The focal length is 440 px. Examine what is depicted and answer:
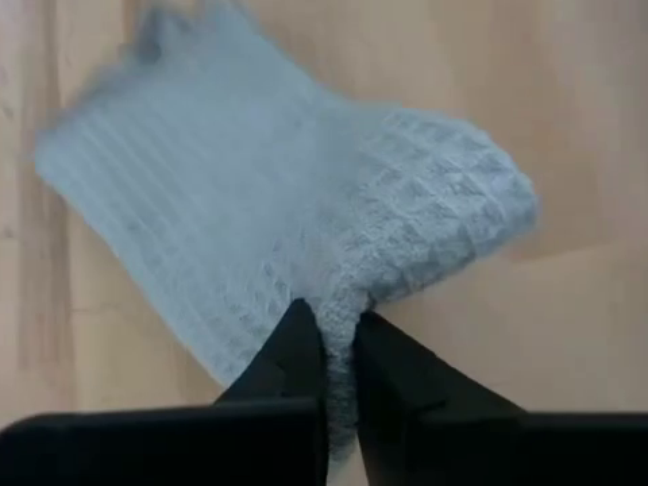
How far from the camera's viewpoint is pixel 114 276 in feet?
0.623

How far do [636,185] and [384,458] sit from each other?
0.535 ft

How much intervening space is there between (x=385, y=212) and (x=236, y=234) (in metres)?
0.074

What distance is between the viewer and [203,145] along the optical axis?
181mm

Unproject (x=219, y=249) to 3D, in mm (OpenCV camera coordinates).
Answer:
(-40, 2, 163)

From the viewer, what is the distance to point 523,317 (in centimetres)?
16.9

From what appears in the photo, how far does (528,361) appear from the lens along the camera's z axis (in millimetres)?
165

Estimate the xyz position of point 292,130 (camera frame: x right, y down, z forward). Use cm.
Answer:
(-1.3, -4.6, 17.7)

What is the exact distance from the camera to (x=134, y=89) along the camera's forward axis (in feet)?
0.635

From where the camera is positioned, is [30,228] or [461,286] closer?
[461,286]

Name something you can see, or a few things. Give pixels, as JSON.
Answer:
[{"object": "pale grey waffle-weave cloth", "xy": [281, 231]}]

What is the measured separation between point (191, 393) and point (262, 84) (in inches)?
5.25

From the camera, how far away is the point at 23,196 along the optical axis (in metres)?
0.205

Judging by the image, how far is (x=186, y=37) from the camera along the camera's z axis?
0.650ft

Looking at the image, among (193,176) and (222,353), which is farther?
(193,176)

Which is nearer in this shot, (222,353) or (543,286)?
(222,353)

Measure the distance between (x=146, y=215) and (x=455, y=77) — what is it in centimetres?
14.6

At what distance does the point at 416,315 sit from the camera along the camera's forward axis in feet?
0.567
